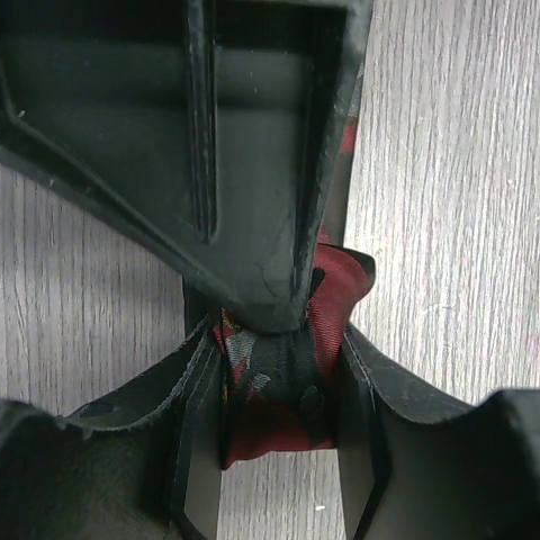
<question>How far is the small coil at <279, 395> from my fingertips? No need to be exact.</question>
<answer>The small coil at <279, 395> is 0.04m away.</answer>
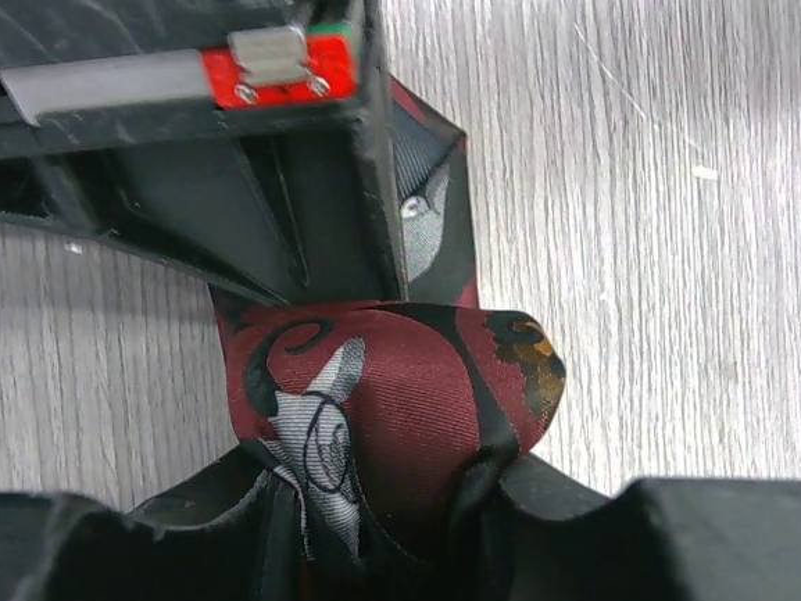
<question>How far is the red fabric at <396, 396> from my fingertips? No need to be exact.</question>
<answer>The red fabric at <396, 396> is 0.06m away.</answer>
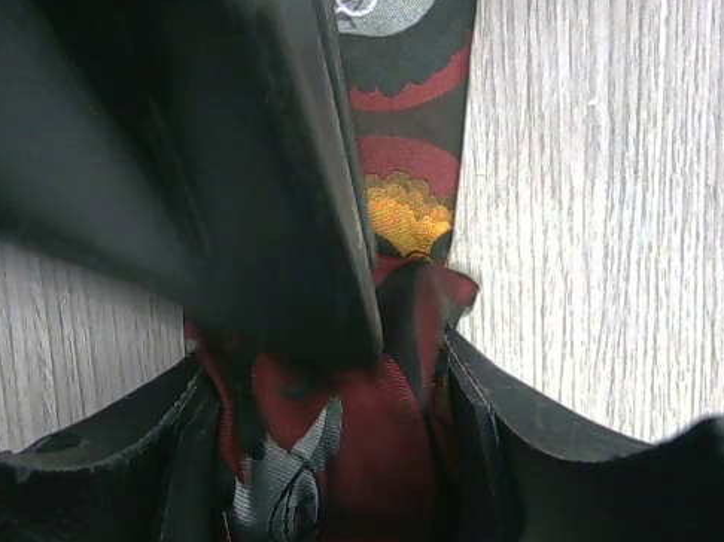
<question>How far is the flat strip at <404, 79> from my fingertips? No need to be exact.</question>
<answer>The flat strip at <404, 79> is 0.07m away.</answer>
